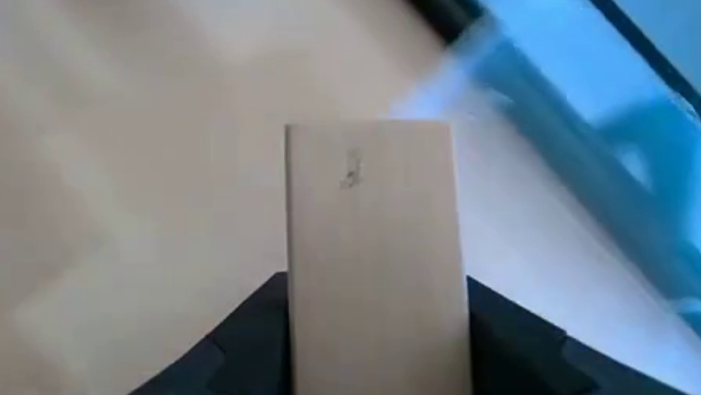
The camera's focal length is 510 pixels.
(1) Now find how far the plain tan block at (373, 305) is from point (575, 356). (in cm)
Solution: Looks like 2.9 cm.
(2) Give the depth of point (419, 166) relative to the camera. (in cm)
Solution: The depth is 8.8 cm.
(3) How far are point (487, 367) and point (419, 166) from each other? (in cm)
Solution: 3.4 cm or so.
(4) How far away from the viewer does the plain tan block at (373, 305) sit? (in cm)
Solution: Roughly 8.1 cm.
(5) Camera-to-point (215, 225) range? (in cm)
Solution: It's about 22.1 cm away.
